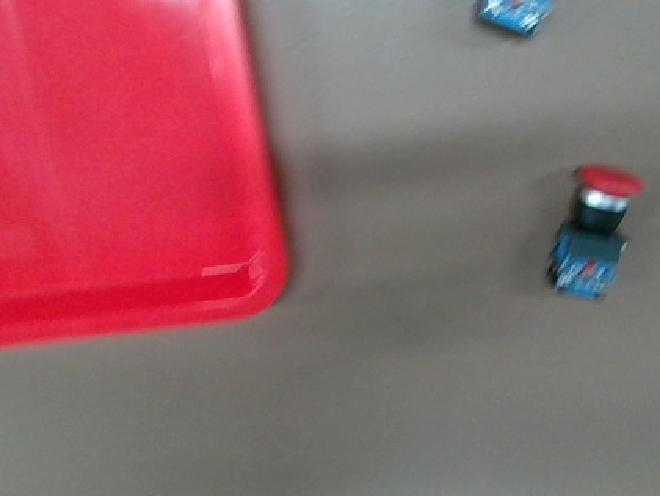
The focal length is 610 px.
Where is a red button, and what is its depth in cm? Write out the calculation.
Location: (616, 182)
Edge pixels: (578, 173), (642, 189)
Apparent span = √((642 - 578)² + (189 - 173)²) = 66 px
Physical span ≈ 3.8 cm
Depth = focal length × physical span / apparent span = 610 × 3.8 / 66 = 35.1 cm
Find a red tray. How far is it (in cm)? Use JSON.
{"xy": [76, 181], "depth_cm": 37.3}
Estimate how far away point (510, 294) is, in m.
0.41
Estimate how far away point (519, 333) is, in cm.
42.1
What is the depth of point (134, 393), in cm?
43.1
